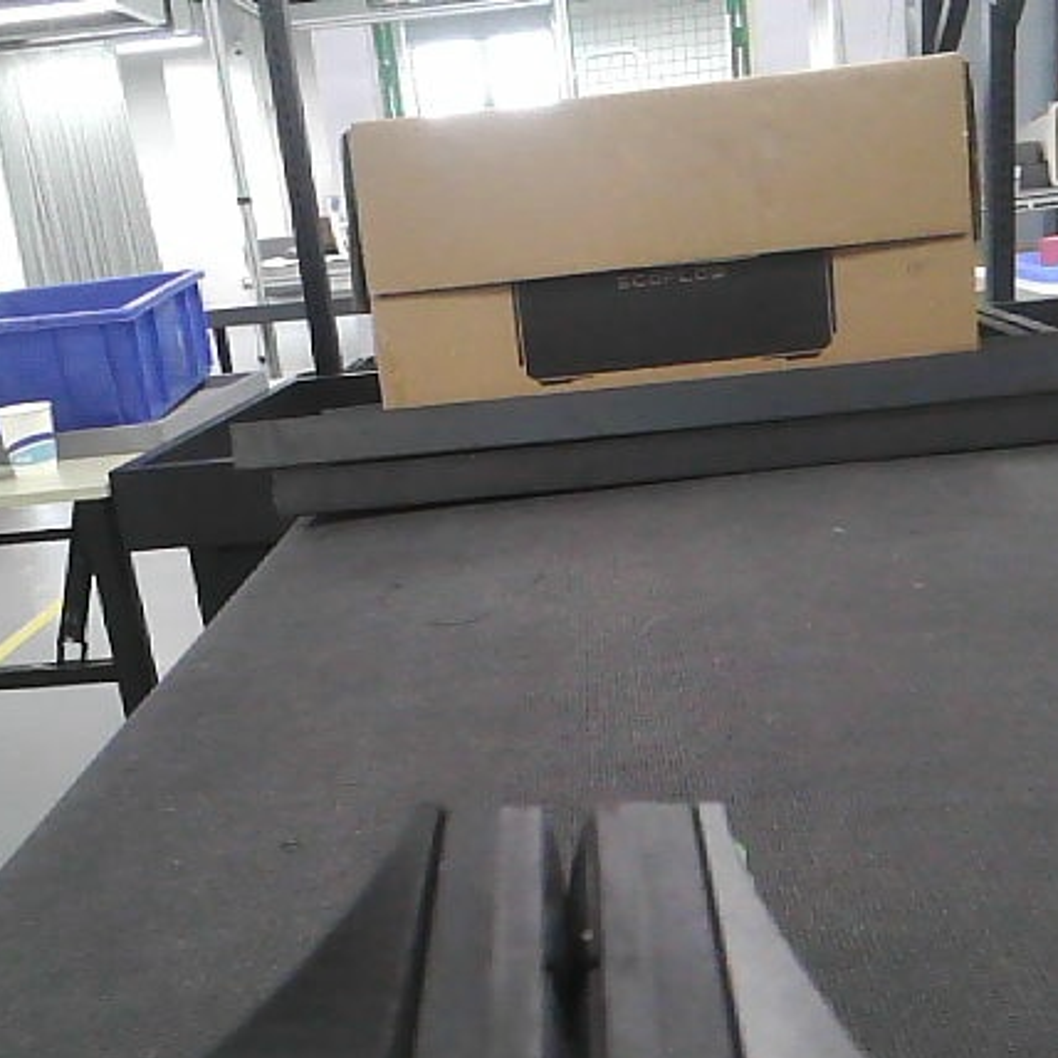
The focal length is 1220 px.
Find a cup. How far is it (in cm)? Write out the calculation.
Pixel: (21, 421)
Edge pixels: (20, 403), (30, 476)
Size in pixels = √((30 − 20)² + (476 − 403)²) = 74 px
Physical size ≈ 8.2 cm
Depth = focal length × physical size / size in pixels = 1220 × 8.2 / 74 = 135.2 cm
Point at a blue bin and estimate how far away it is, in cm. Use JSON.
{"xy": [114, 352], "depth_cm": 142.5}
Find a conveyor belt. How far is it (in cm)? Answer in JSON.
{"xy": [1014, 710], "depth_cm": 51.2}
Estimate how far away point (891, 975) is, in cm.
36.2
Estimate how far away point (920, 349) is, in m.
0.955
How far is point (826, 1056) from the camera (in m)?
0.080
